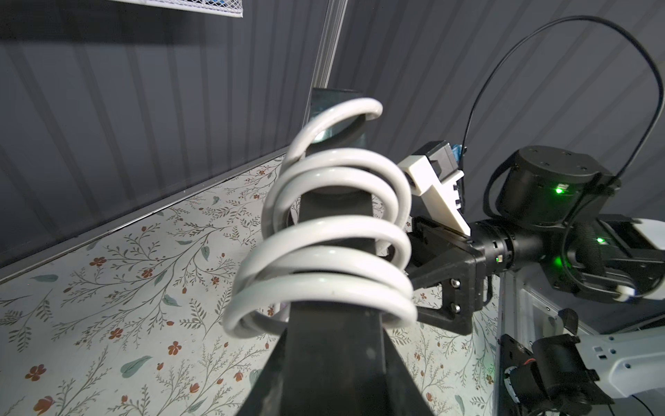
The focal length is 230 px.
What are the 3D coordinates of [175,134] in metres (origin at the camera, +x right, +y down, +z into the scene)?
(-0.312, -0.136, 0.463)

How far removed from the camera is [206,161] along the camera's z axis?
22.06 inches

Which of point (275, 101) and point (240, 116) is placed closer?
point (240, 116)

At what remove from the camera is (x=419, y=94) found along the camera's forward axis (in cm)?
60.1

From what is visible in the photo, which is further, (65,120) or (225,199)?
(225,199)

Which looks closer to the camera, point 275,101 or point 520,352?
point 520,352

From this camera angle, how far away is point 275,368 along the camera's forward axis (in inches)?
2.81

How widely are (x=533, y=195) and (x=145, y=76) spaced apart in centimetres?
53.7

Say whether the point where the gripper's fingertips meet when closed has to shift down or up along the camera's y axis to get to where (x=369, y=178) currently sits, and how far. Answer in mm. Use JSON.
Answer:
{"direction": "up", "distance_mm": 60}

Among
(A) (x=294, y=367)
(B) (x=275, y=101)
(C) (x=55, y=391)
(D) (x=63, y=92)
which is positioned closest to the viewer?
(A) (x=294, y=367)

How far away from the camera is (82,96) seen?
0.33 m

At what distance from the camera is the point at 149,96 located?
39.1cm

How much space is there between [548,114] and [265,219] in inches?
25.34

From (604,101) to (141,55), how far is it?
2.637 ft

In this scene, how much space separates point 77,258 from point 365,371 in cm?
52.4

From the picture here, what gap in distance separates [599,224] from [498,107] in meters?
0.40

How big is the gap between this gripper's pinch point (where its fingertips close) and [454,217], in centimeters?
16.5

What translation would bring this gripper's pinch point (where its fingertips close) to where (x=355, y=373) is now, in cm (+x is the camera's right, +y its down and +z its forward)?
(0.6, -0.8, -3.1)

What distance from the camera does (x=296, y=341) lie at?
0.222ft

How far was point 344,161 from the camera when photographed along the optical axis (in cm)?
8.6

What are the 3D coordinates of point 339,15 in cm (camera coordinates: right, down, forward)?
(1.9, -47.5, 61.5)

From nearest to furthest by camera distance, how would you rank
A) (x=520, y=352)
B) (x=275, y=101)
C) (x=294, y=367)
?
(x=294, y=367) < (x=520, y=352) < (x=275, y=101)

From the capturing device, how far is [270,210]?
90 mm

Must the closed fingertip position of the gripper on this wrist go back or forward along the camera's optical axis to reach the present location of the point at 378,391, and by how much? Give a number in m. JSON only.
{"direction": "back", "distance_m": 0.032}

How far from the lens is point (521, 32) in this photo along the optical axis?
457 mm

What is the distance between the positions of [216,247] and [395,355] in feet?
1.50

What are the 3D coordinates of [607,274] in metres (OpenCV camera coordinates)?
(0.251, 0.057, 0.213)
